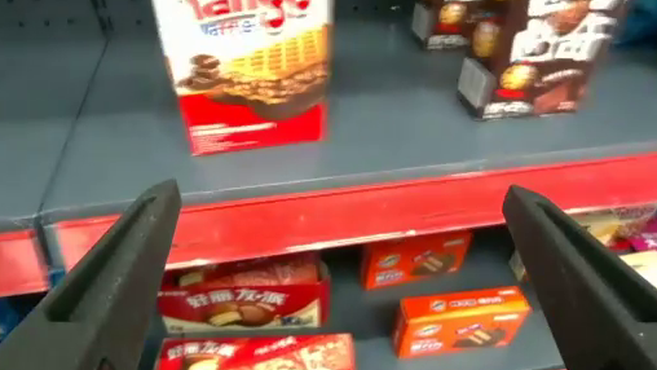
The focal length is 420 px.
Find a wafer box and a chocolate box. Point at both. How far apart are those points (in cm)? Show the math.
Wafer box: at (455, 322), depth ≈ 56.2 cm
Chocolate box: at (545, 29), depth ≈ 28.8 cm
Offset in the image plane ≈ 28.0 cm
Depth offset = 56.2 - 28.8 = 27.4 cm
Total distance = sqrt(offset in the image plane^2 + depth offset^2) = sqrt(28.0^2 + 27.4^2) = 39.2 cm
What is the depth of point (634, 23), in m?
0.41
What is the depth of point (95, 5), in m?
0.44
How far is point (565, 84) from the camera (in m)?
0.32
